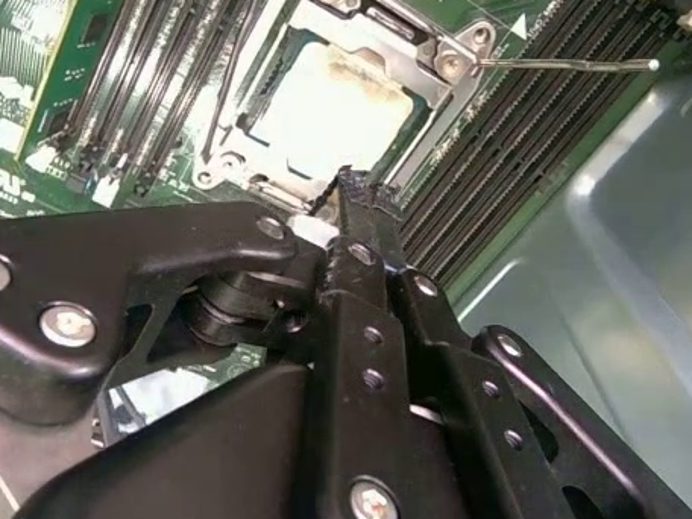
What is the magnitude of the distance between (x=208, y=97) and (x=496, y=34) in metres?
0.099

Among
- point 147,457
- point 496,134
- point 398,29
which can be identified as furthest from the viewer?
point 496,134

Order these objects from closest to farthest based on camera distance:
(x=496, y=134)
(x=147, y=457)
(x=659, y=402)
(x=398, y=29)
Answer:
(x=147, y=457), (x=659, y=402), (x=398, y=29), (x=496, y=134)

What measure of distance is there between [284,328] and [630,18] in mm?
160

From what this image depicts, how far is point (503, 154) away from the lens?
0.222 meters

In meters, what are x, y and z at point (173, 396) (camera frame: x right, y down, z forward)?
(-0.088, 0.070, 0.306)

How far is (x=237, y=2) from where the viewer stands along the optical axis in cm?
18.8

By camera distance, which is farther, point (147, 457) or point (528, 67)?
point (528, 67)

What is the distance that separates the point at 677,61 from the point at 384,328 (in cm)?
17.2

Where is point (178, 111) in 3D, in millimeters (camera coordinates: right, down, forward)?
(-59, -52, 206)

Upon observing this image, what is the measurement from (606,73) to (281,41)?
0.111 m

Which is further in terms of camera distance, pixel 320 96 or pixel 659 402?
pixel 320 96

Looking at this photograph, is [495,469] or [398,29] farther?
[398,29]

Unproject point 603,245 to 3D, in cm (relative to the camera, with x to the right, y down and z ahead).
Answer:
(8.7, -0.5, 20.8)

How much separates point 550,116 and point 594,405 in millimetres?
99

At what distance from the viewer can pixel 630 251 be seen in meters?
0.197

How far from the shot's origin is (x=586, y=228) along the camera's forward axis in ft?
0.716

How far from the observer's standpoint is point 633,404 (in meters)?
0.170

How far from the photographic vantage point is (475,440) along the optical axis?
8.3 cm

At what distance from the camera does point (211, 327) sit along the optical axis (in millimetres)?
106

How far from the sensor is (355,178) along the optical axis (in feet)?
0.550

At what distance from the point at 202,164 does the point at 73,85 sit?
0.171 feet

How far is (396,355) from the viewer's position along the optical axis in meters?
0.092
